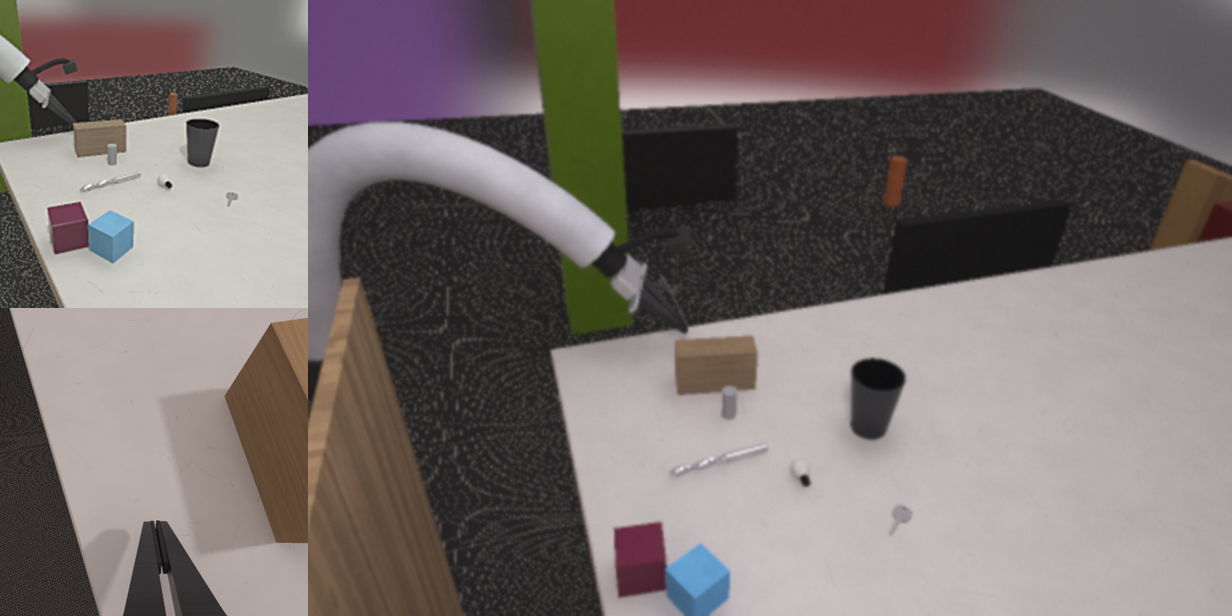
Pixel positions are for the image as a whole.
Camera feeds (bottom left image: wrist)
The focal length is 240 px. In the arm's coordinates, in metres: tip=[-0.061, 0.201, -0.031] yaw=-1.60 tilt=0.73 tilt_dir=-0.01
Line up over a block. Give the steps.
Block: pixel (293, 426)
Going straight down, the gripper lands at: (150, 528)
Error right in the image ≈ 0.077 m
Error up in the image ≈ 0.049 m
Image right, in the arm's axes = (cos(yaw), sin(yaw)) = (cos(-1.60), sin(-1.60)) = (-0.029, -1.000)
Image up, in the arm's axes = (-sin(yaw), cos(yaw)) = (1.000, -0.029)
Move = error right × image right + error up × image up = 0.077 × (-0.029, -1.000) + 0.049 × (1.000, -0.029) = (0.047, -0.078) m
Goal = tip + move = (-0.061, 0.201) + (0.047, -0.078) = (-0.014, 0.123) m
Length of the move = √(0.047² + (-0.078)²) = 0.091 m
Lined up before the move (within 0.02 m)? 0.091 ≥ 0.02, so no
